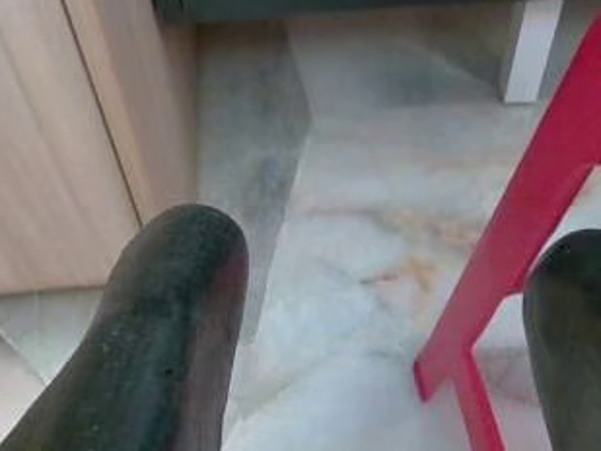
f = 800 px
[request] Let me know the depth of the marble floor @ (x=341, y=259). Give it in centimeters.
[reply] Close to 78.3 centimeters.
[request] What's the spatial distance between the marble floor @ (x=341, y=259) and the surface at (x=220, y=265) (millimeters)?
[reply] About 692 millimeters.
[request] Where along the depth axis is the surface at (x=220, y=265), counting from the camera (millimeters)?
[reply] The surface at (x=220, y=265) sits about 93 millimeters away.
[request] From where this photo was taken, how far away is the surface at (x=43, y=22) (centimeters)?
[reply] Roughly 44.4 centimeters from the viewpoint.
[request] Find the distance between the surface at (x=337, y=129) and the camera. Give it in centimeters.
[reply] That's 88.9 centimeters.
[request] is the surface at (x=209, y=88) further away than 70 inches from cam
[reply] Nope
